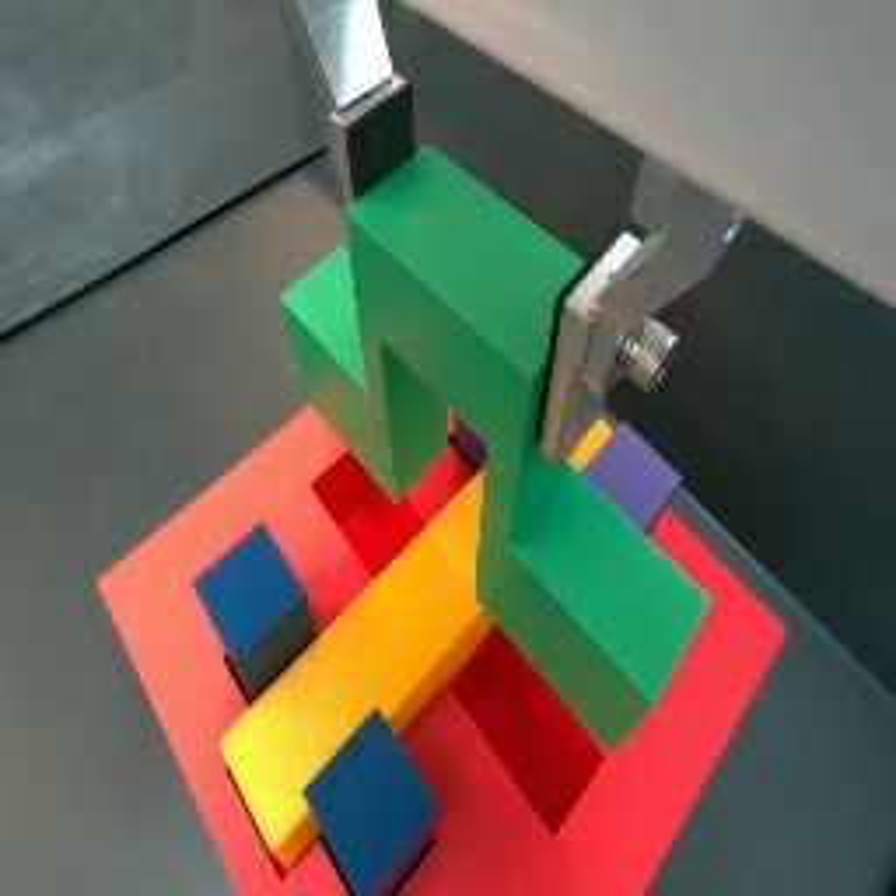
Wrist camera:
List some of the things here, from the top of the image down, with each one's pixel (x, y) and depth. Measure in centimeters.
- yellow block: [600, 435]; 26.4 cm
- purple block: [474, 453]; 27.8 cm
- purple block: [628, 470]; 22.3 cm
- blue block: [257, 603]; 19.1 cm
- yellow block: [411, 631]; 21.6 cm
- red board: [638, 799]; 21.8 cm
- blue block: [372, 806]; 16.4 cm

